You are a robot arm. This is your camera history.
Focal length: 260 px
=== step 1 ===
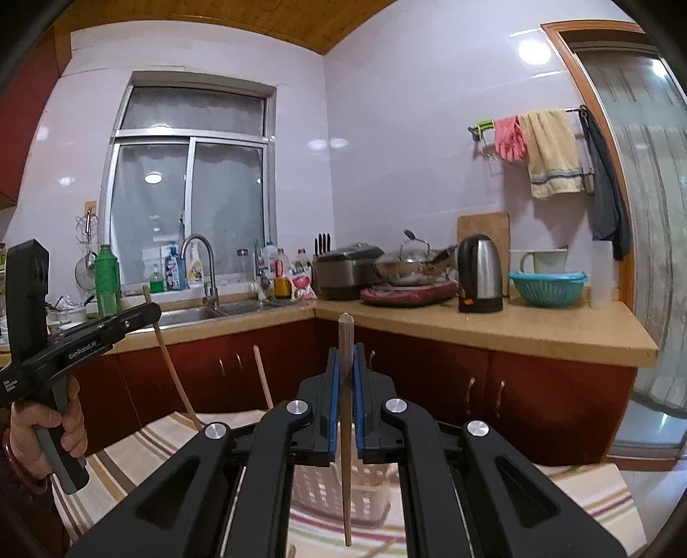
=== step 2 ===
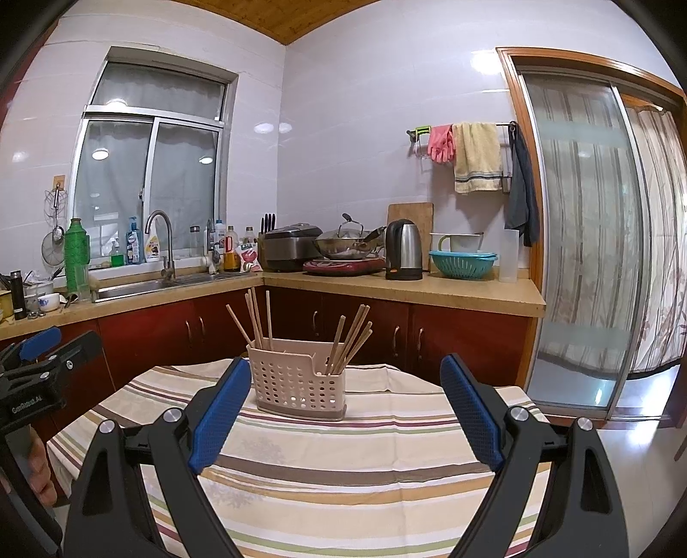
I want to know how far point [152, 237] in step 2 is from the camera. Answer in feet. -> 4.0 ft
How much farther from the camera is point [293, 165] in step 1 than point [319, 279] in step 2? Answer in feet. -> 1.9 ft
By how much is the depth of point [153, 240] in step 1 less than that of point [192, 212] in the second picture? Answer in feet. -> 1.0 ft
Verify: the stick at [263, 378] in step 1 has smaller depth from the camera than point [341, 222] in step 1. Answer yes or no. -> Yes
